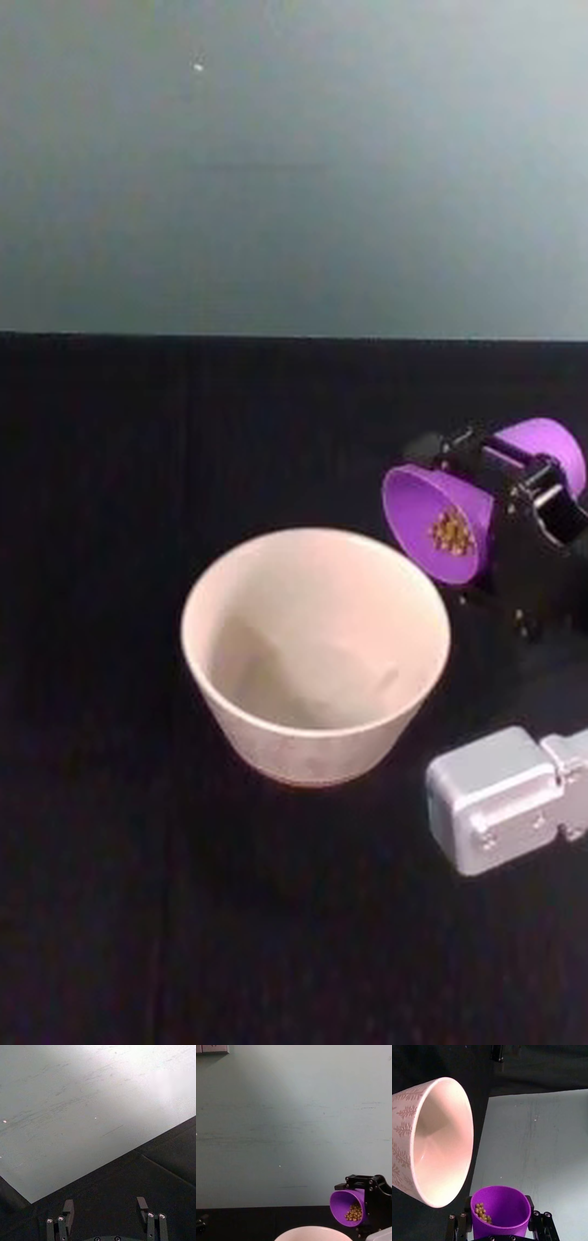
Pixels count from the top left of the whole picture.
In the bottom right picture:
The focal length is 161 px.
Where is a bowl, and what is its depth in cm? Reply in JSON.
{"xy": [418, 1139], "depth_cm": 22.2}
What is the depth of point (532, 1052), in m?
0.766
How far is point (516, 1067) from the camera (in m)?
0.829
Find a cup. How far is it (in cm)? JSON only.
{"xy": [499, 1208], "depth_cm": 16.2}
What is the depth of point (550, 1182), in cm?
70.9
